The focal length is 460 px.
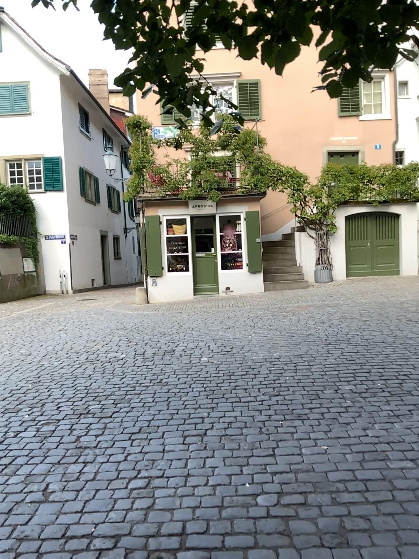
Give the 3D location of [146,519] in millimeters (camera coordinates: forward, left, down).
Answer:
(2611, 361, 1362)

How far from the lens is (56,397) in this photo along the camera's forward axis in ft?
16.0

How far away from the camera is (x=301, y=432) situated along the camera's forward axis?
144 inches

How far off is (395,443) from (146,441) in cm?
187

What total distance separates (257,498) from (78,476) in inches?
48.7

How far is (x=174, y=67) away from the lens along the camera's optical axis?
7.32 feet

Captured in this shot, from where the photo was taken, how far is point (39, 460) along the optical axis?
342 centimetres

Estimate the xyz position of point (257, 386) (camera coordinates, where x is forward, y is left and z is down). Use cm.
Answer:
(482, -49, 113)

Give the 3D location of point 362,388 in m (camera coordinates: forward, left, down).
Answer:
(4.49, -1.47, 1.07)

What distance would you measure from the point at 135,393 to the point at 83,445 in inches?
49.9

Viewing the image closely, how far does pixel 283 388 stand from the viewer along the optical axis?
4.69 m

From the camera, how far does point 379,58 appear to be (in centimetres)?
238

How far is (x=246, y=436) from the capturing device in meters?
3.63

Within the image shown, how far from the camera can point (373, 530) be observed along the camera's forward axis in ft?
7.90

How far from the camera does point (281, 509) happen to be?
2650 millimetres
